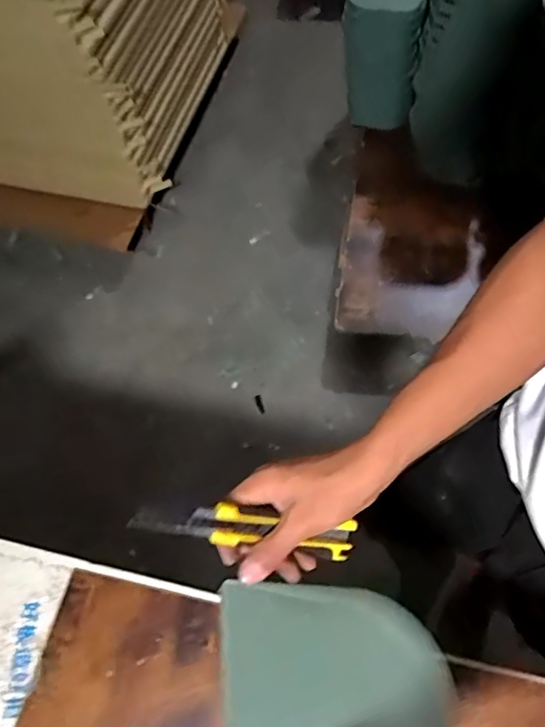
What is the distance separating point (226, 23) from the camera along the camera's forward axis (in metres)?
2.398

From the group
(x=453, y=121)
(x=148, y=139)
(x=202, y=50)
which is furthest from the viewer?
(x=202, y=50)

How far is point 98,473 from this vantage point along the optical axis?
57.98 inches

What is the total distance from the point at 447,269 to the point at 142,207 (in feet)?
3.266

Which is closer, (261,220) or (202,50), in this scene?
(261,220)

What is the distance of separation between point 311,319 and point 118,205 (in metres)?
0.728

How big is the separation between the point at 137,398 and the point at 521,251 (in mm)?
1252

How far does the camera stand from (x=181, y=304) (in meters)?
1.853

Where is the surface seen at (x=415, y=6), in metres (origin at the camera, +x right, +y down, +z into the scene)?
(0.412, -1.015, 1.659)

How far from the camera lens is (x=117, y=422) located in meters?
1.488

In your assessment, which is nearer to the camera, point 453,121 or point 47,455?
point 47,455

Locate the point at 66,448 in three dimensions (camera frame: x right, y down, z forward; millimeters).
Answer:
(-520, 219, 1453)

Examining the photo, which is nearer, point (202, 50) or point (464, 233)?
point (464, 233)

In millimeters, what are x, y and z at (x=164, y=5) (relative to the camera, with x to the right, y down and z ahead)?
(-345, -1154, 1938)

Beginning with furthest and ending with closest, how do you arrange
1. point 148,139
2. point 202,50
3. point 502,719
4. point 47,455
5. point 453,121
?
1. point 202,50
2. point 148,139
3. point 453,121
4. point 47,455
5. point 502,719

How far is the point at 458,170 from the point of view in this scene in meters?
1.646

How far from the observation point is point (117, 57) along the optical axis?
1.619 m

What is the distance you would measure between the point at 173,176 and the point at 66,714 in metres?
1.752

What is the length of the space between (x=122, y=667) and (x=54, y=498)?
973mm

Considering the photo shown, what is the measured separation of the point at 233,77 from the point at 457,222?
1.357m

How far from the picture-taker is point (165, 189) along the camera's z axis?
1939 millimetres

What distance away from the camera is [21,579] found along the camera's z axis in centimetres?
60.5

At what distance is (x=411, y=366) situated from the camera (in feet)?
5.148
